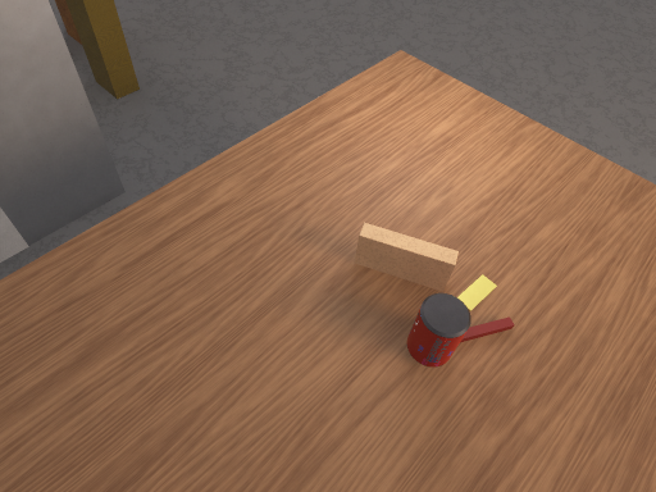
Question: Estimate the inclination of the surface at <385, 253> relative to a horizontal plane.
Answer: 90°

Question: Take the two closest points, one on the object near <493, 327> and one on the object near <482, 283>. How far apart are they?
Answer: 3.3 cm

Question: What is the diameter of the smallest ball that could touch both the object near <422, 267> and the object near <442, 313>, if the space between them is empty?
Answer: 7.6 cm

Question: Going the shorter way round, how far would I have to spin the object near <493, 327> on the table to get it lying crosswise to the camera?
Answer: 17°

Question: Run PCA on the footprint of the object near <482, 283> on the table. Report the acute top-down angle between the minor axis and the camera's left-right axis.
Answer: 43°

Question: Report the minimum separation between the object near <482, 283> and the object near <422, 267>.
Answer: 2.5 cm

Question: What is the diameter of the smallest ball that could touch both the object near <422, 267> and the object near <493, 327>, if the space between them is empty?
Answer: 8.1 cm

